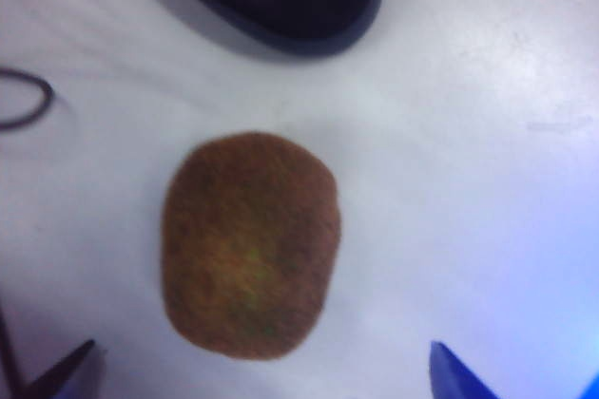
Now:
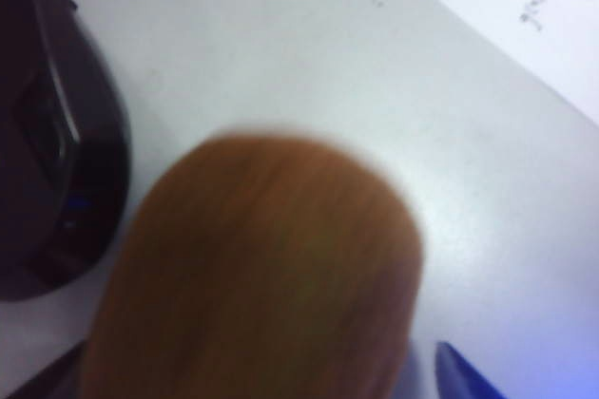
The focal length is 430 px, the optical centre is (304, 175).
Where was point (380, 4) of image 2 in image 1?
out of view
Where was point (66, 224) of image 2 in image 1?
on the gripper
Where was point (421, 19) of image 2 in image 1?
out of view
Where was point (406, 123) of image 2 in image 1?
out of view
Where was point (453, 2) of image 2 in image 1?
out of view
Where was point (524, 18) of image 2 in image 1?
out of view
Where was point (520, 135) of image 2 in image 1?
out of view
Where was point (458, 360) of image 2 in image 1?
on the gripper
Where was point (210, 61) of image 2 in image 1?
out of view
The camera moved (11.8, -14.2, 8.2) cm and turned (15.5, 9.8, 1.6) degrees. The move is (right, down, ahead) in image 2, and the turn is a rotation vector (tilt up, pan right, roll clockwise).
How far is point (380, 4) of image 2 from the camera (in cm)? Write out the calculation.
In image 1: out of view, so can't triangulate
Estimated depth ≈ 12.5 cm
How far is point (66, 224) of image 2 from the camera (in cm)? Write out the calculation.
In image 1: it moves with the camera, so can't triangulate
Estimated depth ≈ 7.6 cm
